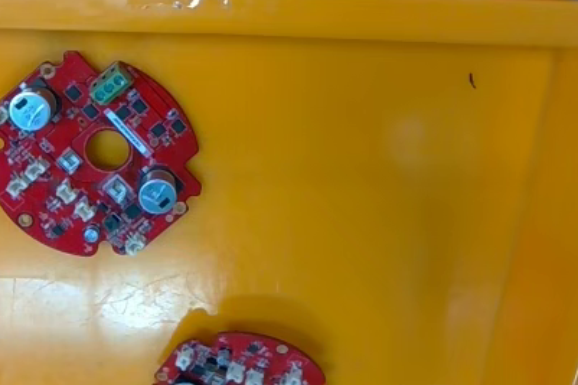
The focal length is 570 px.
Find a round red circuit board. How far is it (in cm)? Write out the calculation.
Pixel: (52, 185)
Endpoints: (24, 80), (158, 235)
Span in pixels = sqrt((158 - 24)^2 + (235 - 80)^2) = 205 px
Actual span ≈ 9.1 cm
Depth = focal length * actual span / span in pixels = 570 * 9.1 / 205 = 25.3 cm
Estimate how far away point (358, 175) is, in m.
0.27
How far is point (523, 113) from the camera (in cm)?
26.1
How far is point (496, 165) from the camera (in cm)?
27.0
